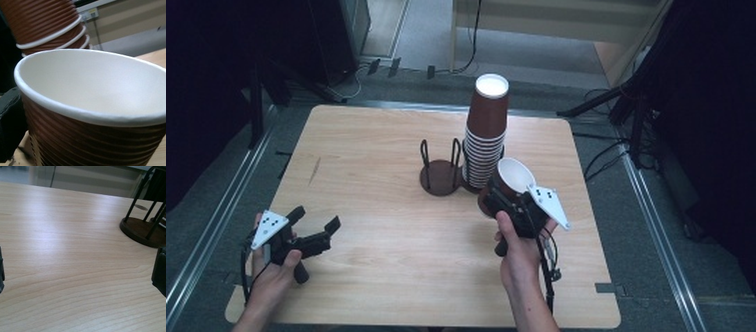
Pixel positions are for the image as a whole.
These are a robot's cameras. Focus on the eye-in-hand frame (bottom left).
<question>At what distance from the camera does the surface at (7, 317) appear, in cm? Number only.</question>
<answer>12.3</answer>
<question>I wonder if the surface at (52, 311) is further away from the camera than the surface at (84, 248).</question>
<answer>nope</answer>
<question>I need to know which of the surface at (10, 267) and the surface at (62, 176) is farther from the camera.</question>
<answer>surface at (62, 176)</answer>
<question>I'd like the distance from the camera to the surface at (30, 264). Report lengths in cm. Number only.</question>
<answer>17.8</answer>
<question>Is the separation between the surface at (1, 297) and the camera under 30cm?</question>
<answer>yep</answer>
